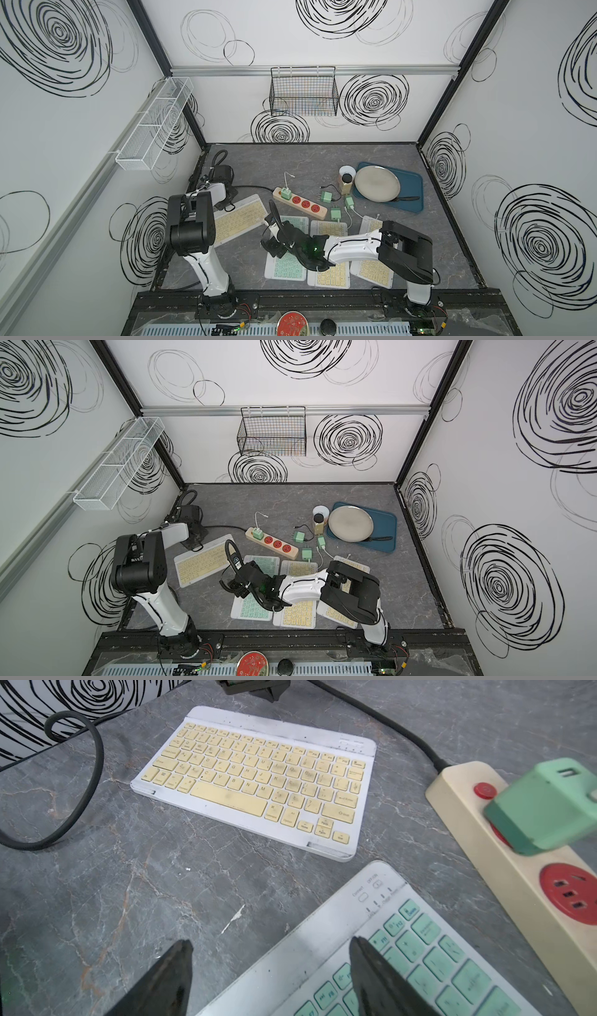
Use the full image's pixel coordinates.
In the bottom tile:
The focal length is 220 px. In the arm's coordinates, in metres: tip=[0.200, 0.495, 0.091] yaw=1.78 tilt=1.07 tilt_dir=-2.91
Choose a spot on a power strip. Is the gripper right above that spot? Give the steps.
Power strip: at (524, 872)
Going straight down, the gripper lands at: (276, 964)
Error right in the image: about 0.171 m
Error up in the image: about 0.050 m
Image right, in the arm's axes = (cos(yaw), sin(yaw)) = (cos(1.78), sin(1.78)) = (-0.208, 0.978)
Image up, in the arm's axes = (-sin(yaw), cos(yaw)) = (-0.978, -0.208)
Move = error right * image right + error up * image up = 0.171 * (-0.208, 0.978) + 0.050 * (-0.978, -0.208) = (-0.084, 0.157) m
New position = tip + move = (0.200, 0.495) + (-0.084, 0.157) = (0.116, 0.652) m
Distance to move = sqrt((-0.084)^2 + 0.157^2) = 0.178 m
Lined up (within 0.02 m)? 0.178 >= 0.02, so no
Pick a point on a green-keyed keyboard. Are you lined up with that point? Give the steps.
Green-keyed keyboard: at (407, 955)
Going straight down, the gripper lands at: (276, 964)
Error right in the image: about 0.090 m
Error up in the image: about 0.005 m
Image right, in the arm's axes = (cos(yaw), sin(yaw)) = (cos(1.78), sin(1.78)) = (-0.208, 0.978)
Image up, in the arm's axes = (-sin(yaw), cos(yaw)) = (-0.978, -0.208)
Move = error right * image right + error up * image up = 0.090 * (-0.208, 0.978) + 0.005 * (-0.978, -0.208) = (-0.024, 0.087) m
New position = tip + move = (0.200, 0.495) + (-0.024, 0.087) = (0.176, 0.582) m
Distance to move = sqrt((-0.024)^2 + 0.087^2) = 0.090 m
Lined up (within 0.02 m)? 0.090 >= 0.02, so no
